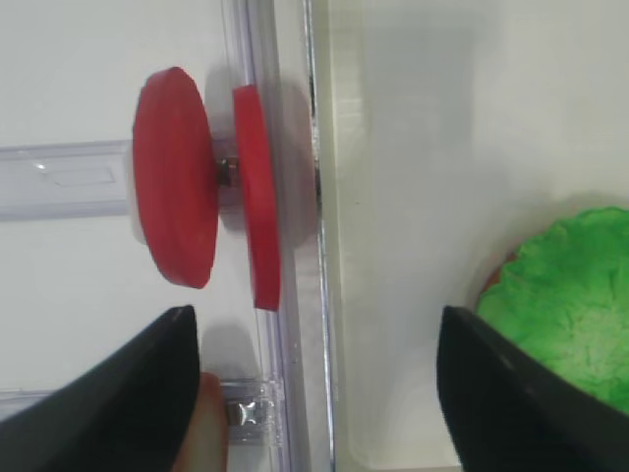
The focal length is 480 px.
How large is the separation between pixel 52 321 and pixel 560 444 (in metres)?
0.24

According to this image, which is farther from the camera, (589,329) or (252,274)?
(589,329)

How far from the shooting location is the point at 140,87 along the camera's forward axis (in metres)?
0.22

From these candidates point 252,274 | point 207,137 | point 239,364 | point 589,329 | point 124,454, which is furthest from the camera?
point 239,364

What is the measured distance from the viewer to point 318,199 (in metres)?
0.23

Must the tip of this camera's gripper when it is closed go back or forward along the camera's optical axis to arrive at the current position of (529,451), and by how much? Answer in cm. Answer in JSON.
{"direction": "back", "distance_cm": 4.7}

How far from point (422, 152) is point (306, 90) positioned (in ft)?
0.20

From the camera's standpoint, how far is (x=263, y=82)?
0.22 m

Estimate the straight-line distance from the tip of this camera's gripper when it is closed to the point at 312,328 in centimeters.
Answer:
13.0

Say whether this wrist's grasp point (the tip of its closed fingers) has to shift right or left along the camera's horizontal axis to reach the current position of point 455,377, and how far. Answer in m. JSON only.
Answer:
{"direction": "right", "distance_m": 0.030}

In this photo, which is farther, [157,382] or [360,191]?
[360,191]

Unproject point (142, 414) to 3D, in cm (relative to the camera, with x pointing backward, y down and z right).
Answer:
(-8.7, 3.6, -3.1)

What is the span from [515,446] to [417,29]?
0.584 ft

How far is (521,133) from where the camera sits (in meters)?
0.22

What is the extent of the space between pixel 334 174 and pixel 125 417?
0.16 m

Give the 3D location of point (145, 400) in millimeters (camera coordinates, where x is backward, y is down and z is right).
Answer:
(-89, 34, -31)

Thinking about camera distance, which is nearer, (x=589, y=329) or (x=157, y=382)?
(x=157, y=382)

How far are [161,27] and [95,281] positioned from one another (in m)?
0.12

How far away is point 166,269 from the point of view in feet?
0.53

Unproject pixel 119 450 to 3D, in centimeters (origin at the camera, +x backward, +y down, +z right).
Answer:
(-7.7, 3.8, -3.1)

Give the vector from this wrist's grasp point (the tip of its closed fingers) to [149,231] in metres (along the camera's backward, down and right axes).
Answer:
(-0.028, -0.023, -0.052)

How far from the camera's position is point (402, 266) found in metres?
0.24

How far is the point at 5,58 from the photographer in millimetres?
213

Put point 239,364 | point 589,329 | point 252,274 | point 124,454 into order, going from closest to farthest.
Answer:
point 124,454
point 252,274
point 589,329
point 239,364

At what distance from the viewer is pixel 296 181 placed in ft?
0.75

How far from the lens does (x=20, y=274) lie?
0.24 meters

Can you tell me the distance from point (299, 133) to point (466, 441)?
0.500ft
